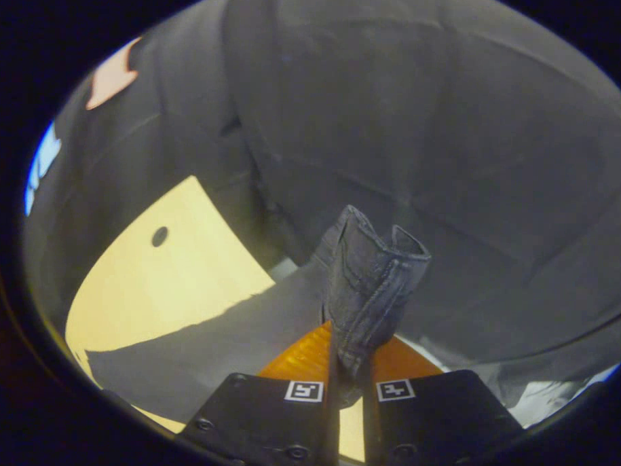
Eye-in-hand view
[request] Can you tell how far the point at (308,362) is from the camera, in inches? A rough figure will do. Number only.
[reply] 3
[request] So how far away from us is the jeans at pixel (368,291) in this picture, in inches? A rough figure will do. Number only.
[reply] 4
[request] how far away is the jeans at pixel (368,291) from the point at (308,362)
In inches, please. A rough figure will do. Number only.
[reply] 2
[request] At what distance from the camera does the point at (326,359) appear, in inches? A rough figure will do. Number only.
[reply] 3
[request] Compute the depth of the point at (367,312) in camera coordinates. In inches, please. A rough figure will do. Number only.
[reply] 4
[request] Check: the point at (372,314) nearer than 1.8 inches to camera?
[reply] no
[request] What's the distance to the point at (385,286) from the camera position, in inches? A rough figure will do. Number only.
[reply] 3
